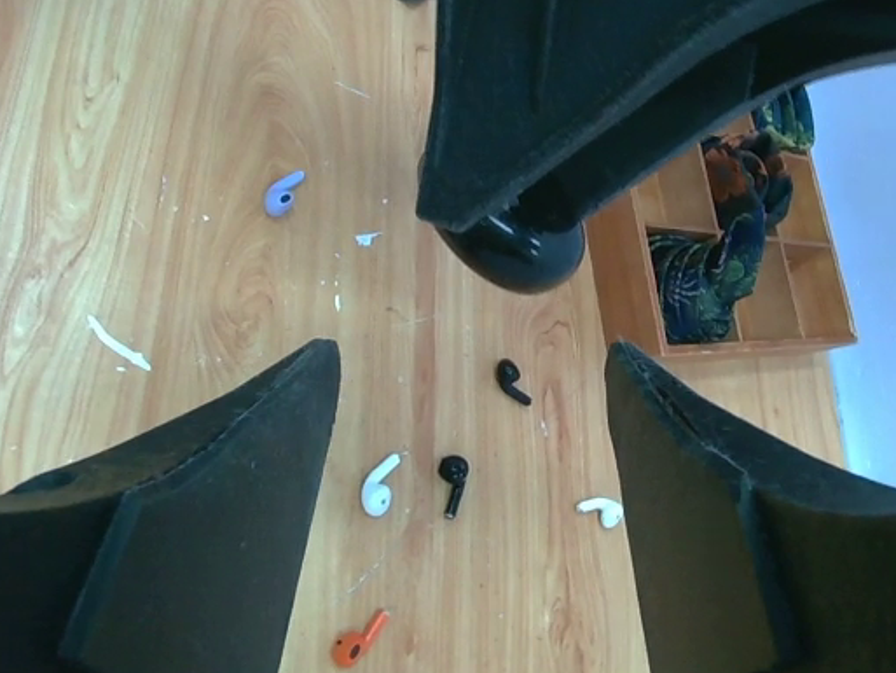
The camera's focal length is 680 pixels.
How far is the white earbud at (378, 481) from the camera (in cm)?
32.8
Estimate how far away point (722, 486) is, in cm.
7.5
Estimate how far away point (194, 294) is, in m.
0.323
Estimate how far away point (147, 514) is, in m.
0.069
